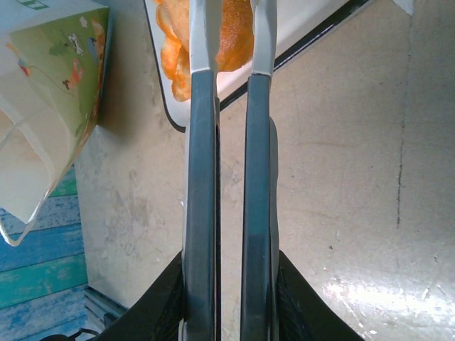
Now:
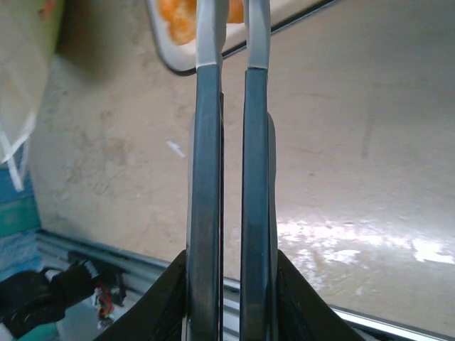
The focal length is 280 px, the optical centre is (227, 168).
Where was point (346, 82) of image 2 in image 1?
[361, 124]
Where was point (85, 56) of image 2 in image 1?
[119, 120]
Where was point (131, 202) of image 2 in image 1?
[152, 266]
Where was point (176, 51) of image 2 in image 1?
[180, 107]
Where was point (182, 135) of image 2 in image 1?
hidden
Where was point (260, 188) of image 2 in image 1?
moved
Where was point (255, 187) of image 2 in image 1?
moved
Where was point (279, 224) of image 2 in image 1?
hidden
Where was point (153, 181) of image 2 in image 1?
[170, 245]
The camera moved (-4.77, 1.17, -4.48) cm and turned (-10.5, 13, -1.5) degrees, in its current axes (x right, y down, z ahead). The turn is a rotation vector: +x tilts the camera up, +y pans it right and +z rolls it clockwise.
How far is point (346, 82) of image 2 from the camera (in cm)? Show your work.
Match in image 1: (361, 124)
Lens distortion: small
Without the rotation = (361, 124) rotated by (10.5, -13, 1.5) degrees = (295, 77)
Shift in x = 295 - 346 = -51 px
Pixels from centre = 295 - 227 = 68 px
Depth = (focal length · move right - pixels from centre · move ahead) / shift = (280 · (-4.77) - 68 · (-4.48)) / (-51) = (-1335.6 - (-304.64)) / (-51) = -1030.96 / (-51) = 20.2 cm
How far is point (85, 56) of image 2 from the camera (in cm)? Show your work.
Match in image 1: (119, 120)
Lens distortion: small
Without the rotation = (119, 120) rotated by (10.5, -13, 1.5) degrees = (31, 50)
Shift in x = 31 - 85 = -54 px
Pixels from centre = 31 - 227 = -196 px
Depth = (focal length · move right - pixels from centre · move ahead) / shift = (280 · (-4.77) - (-196) · (-4.48)) / (-54) = (-1335.6 - 878.08) / (-54) = -2213.68 / (-54) = 41.0 cm
